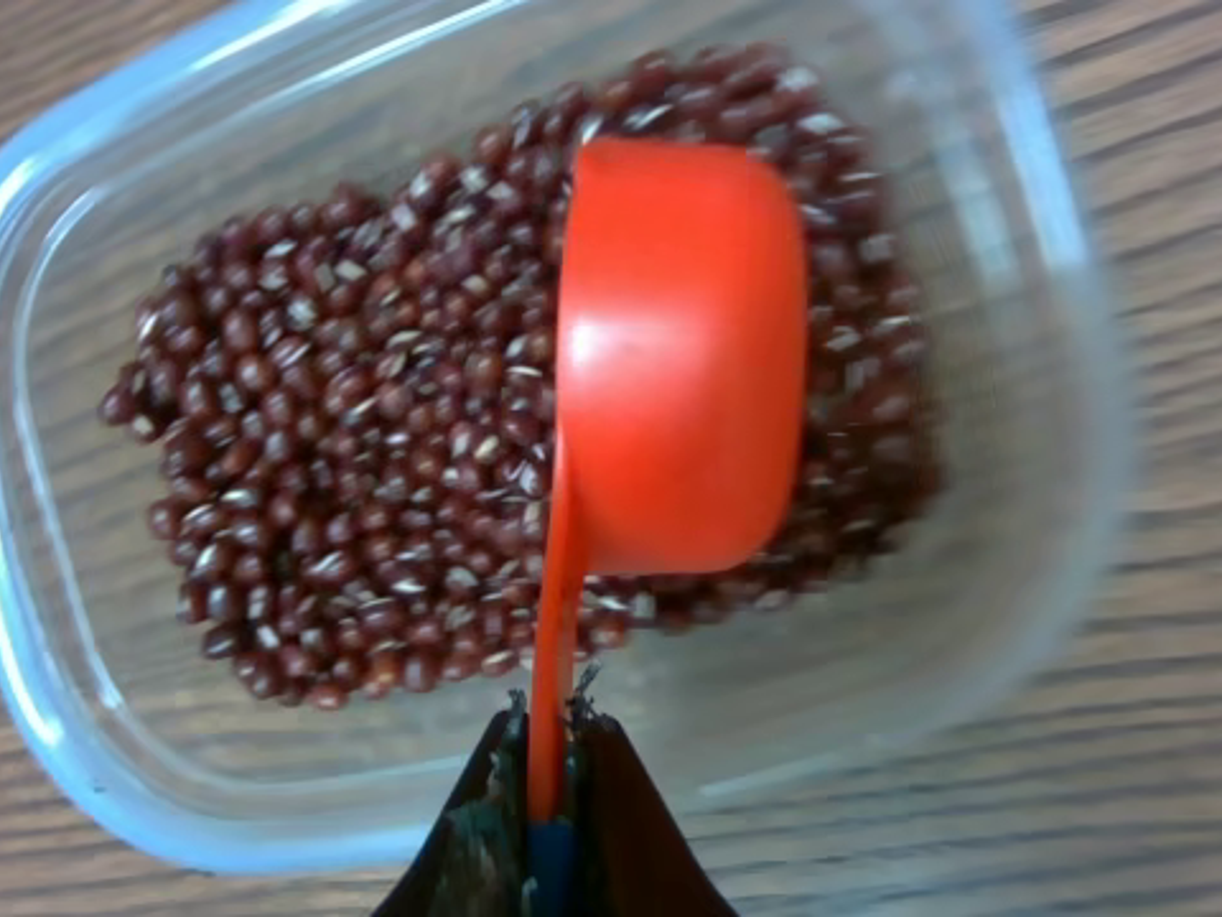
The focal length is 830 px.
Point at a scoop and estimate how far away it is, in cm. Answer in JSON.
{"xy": [681, 340], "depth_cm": 9.3}
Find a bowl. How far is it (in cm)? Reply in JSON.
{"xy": [309, 92], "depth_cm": 19.0}
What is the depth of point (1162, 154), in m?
0.154
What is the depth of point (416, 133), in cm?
18.5
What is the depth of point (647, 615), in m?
0.143
